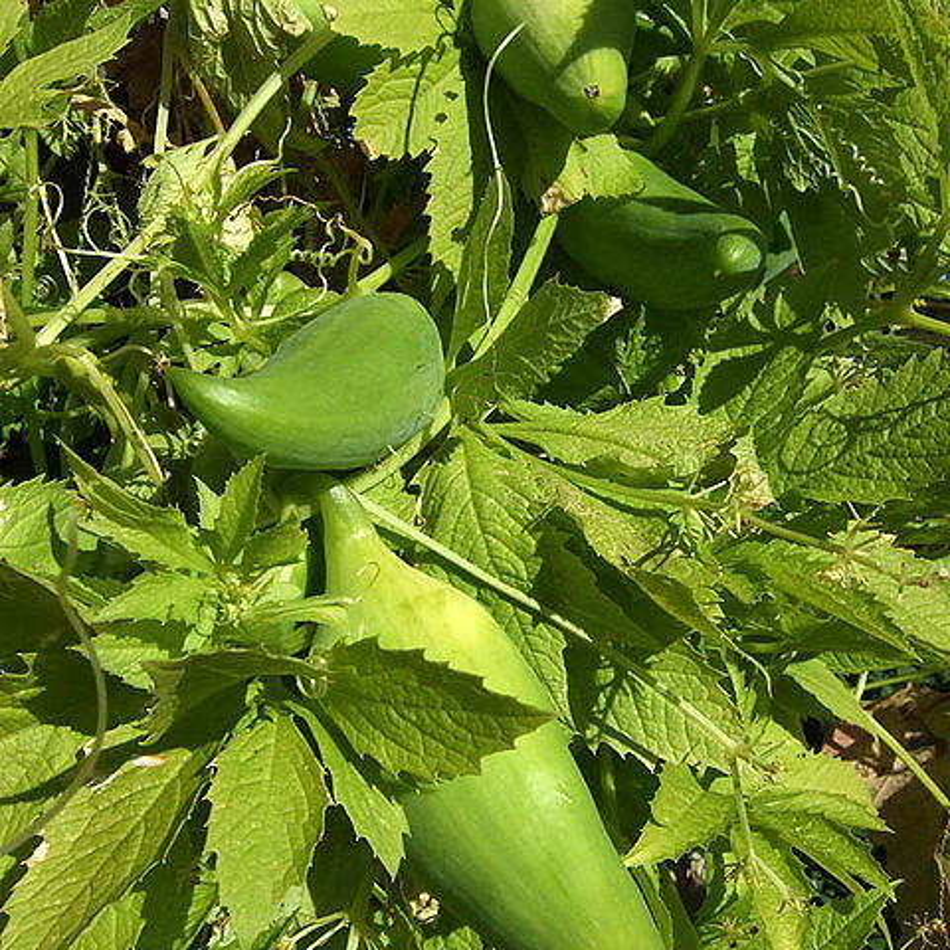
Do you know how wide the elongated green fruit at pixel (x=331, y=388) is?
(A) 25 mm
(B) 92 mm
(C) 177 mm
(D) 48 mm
(D)
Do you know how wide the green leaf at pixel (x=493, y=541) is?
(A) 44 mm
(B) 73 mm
(A)
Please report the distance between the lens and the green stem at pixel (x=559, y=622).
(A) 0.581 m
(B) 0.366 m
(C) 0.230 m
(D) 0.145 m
(A)
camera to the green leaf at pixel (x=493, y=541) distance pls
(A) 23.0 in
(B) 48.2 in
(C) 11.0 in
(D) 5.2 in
(A)
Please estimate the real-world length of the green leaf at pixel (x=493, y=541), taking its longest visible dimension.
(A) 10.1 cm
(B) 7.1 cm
(A)
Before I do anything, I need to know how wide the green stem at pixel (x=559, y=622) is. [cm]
0.4 cm
